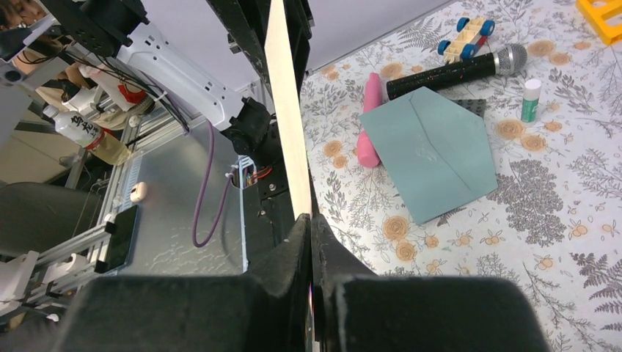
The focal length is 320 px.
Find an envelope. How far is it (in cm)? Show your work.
Position in the image: (426, 133)
Edges: (388, 171), (484, 126)
Size in the image = √((484 - 388)² + (171 - 126)²) = 106 px
Real size ≈ 16.2 cm
Distance = focal length × real size / size in the image = 320 × 16.2 / 106 = 48.9 cm
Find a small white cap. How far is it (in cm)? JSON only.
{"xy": [534, 83], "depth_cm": 42.6}
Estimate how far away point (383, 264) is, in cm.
46.8
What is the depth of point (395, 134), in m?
0.533
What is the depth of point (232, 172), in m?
0.713
